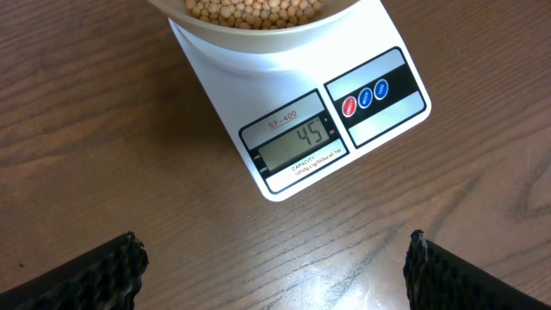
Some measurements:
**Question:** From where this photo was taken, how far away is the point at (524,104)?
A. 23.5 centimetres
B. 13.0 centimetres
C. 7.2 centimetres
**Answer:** A

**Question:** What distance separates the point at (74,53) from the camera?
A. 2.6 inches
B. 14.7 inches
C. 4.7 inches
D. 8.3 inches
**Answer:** D

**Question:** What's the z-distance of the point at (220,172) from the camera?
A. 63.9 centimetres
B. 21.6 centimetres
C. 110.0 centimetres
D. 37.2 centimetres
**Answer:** B

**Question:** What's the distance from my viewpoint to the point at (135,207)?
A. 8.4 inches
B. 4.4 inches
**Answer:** A

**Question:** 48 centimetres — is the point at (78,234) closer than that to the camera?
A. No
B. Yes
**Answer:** B

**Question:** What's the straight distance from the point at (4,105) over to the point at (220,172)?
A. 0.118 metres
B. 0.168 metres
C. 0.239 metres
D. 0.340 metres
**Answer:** B

